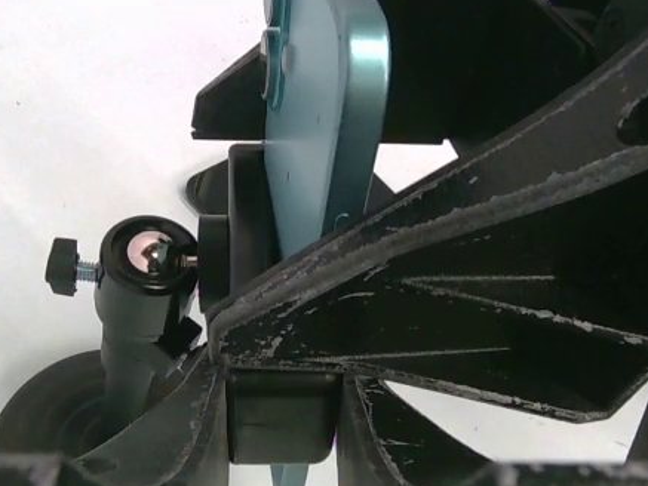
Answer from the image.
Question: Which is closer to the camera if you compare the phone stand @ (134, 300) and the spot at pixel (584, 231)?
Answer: spot at pixel (584, 231)

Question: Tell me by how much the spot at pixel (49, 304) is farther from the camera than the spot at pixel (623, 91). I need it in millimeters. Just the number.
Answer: 234

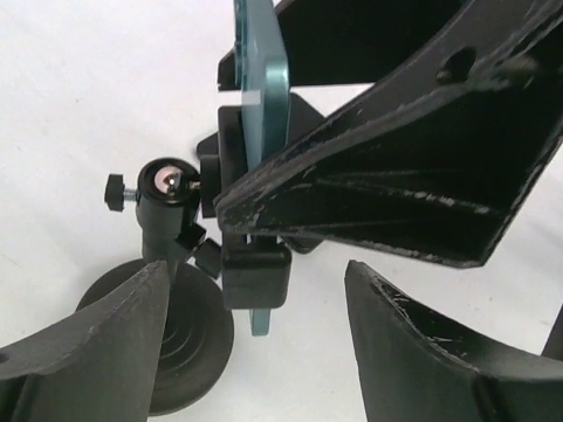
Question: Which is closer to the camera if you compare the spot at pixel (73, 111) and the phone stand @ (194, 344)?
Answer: phone stand @ (194, 344)

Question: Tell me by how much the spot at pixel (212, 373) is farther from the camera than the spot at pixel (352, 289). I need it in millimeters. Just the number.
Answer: 170

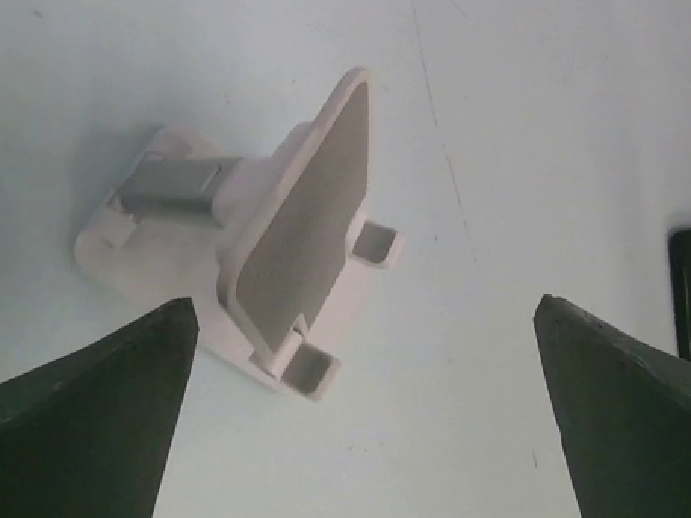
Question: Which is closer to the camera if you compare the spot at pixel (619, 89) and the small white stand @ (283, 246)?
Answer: small white stand @ (283, 246)

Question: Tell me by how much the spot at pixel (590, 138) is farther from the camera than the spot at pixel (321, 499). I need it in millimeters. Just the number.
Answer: 103

